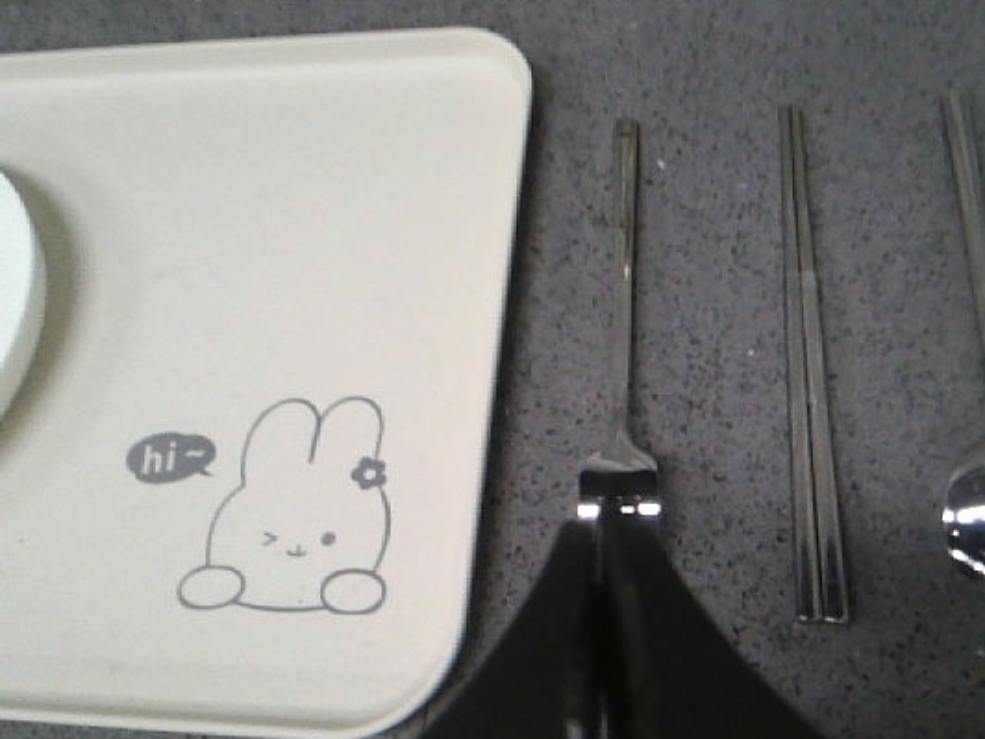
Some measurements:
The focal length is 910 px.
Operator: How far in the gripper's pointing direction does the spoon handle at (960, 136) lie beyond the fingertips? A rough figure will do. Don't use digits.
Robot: Twenty-three centimetres.
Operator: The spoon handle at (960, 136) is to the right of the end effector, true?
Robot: Yes.
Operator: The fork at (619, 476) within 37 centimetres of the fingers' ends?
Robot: Yes.
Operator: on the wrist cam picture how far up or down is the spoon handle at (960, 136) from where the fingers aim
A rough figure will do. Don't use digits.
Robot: Two centimetres up.
